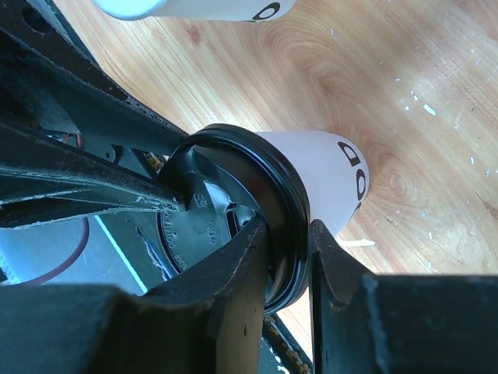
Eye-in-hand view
How far is it from the fingertips to the cup located at [133, 2] in cm? Tell me briefly.
About 12.0 cm.
